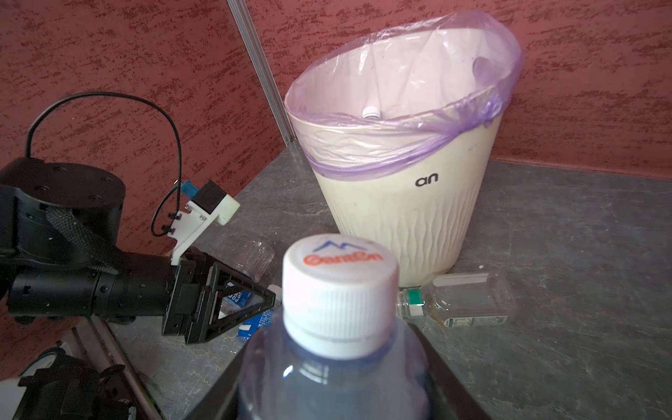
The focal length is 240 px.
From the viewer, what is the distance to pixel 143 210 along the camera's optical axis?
1.959 feet

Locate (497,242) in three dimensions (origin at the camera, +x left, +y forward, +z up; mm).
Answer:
(-293, 417, -64)

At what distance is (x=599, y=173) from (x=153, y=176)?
982mm

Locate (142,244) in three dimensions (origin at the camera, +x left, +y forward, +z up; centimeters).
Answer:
(49.0, 61.1, -10.0)

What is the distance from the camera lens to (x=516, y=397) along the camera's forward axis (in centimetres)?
28.1

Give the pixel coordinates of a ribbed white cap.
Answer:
(340, 287)

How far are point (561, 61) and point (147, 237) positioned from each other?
0.955m

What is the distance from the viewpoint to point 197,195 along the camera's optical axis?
0.865ft

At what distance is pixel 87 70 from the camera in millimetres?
471

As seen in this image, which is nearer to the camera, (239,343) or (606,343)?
(606,343)

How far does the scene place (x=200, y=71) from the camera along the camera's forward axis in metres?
0.639

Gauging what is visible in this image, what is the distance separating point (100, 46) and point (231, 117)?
307 millimetres

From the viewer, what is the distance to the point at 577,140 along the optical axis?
46.8 centimetres

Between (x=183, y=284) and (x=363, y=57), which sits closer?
(x=183, y=284)

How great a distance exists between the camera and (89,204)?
174 millimetres

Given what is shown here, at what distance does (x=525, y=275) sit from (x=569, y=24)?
380 mm

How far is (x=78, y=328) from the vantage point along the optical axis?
528mm

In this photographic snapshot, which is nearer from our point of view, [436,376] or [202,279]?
[436,376]

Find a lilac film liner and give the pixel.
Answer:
[400,145]
